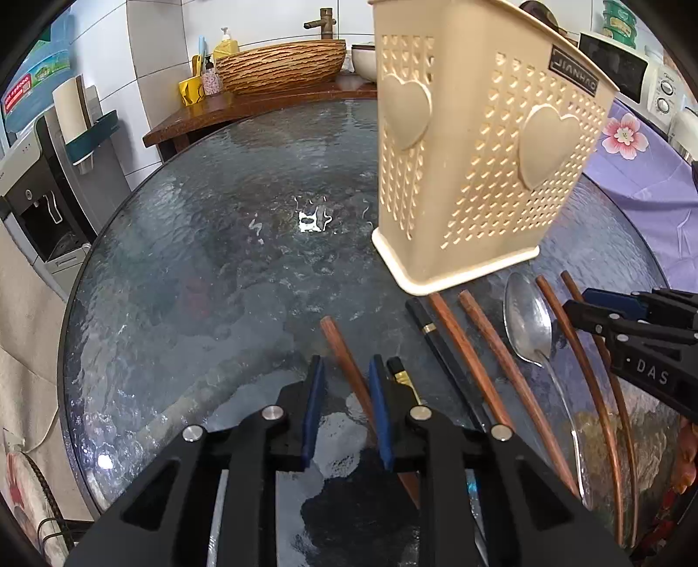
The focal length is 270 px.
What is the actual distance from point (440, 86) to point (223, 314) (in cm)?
16.2

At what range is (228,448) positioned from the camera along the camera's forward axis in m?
0.063

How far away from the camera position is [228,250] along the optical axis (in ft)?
0.611

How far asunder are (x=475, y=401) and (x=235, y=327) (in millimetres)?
139

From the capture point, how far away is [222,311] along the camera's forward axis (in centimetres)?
15.4

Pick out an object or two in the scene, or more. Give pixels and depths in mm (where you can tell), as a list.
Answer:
- water dispenser (39, 192)
- round glass table (218, 244)
- beige perforated utensil holder (476, 144): 82 mm
- metal spoon (530, 323): 125 mm
- microwave (628, 70)
- woven basin (279, 66)

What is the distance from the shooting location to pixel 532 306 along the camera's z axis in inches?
4.95

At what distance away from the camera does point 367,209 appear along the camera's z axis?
0.211 metres

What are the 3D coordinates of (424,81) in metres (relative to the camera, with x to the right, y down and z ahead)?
(0.028, -0.078, 0.072)

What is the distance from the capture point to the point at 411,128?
0.094 metres

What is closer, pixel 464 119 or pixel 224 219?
pixel 464 119

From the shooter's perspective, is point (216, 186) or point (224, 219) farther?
point (216, 186)

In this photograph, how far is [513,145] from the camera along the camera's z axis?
0.084 meters

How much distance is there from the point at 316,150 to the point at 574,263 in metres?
0.307

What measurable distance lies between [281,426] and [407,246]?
0.111 meters

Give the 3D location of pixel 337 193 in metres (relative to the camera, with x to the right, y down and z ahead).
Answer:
(-0.010, -0.090, 0.226)

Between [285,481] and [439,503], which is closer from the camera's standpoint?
[439,503]

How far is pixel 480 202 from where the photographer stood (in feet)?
0.366
